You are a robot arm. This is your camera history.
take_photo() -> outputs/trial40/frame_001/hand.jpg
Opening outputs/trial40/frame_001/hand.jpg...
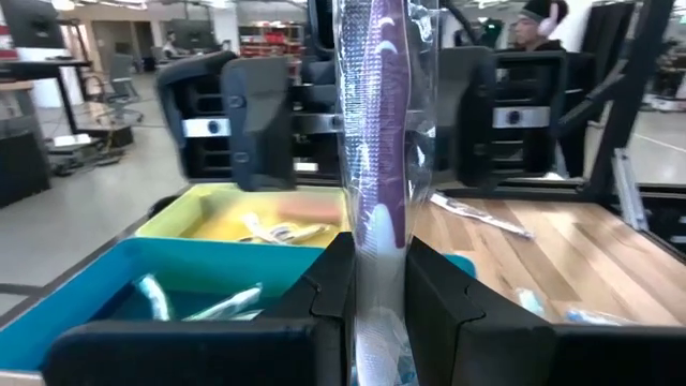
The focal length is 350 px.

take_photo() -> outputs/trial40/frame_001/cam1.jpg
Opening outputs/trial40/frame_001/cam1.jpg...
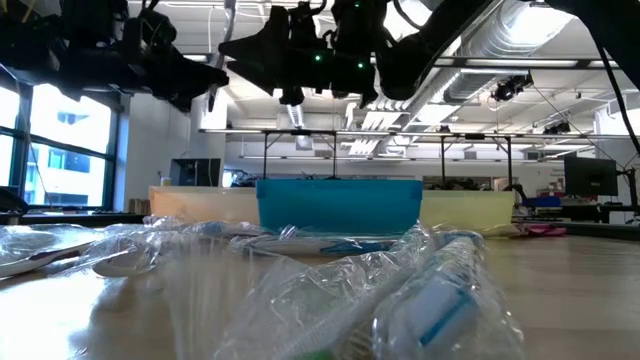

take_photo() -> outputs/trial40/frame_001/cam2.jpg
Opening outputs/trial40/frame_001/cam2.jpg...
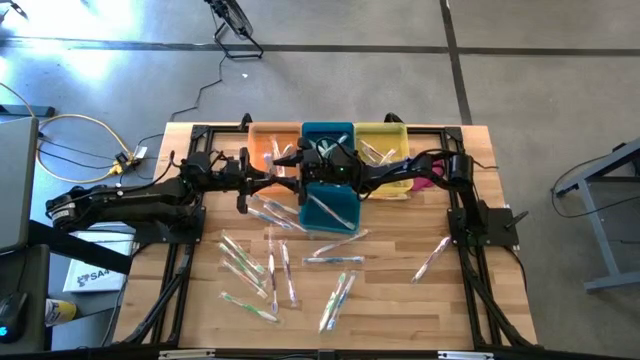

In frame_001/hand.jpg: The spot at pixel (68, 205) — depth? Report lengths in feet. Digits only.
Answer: 8.9
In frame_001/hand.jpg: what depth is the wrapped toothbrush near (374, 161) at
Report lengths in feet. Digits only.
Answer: 0.3
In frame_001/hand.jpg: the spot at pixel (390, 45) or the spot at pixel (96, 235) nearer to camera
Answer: spot at pixel (390, 45)
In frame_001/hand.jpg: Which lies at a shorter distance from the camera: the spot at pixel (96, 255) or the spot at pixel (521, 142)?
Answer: spot at pixel (521, 142)
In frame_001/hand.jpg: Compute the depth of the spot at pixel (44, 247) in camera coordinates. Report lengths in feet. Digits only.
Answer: 6.9
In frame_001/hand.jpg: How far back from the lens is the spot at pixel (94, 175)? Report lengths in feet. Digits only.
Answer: 10.8
